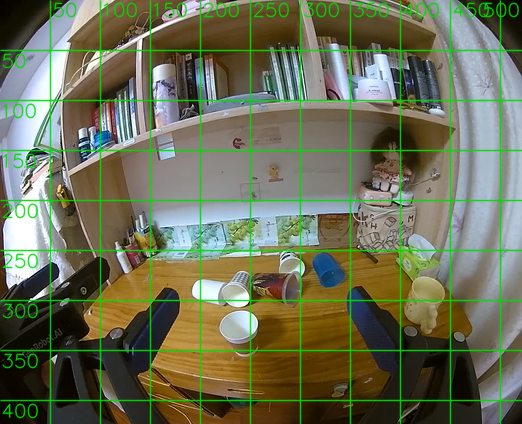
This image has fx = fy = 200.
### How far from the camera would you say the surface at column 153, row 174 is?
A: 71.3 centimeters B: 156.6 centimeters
A

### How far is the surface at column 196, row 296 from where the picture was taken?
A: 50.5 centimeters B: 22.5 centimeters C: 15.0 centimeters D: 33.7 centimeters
A

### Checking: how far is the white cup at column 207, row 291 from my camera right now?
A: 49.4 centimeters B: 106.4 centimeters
A

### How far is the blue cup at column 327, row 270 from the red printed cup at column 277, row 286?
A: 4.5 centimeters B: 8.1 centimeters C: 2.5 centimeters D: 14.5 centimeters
D

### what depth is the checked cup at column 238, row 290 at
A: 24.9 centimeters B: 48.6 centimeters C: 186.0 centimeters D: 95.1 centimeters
B

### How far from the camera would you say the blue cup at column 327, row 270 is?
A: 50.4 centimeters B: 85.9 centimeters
A

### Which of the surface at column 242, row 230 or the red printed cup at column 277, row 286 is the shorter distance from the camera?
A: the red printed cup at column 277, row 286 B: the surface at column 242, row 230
A

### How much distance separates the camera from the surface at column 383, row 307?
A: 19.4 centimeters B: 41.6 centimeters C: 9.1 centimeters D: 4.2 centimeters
B

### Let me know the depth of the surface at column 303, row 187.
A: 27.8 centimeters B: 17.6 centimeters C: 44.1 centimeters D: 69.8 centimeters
D

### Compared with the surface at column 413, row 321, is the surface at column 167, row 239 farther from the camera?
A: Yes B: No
A

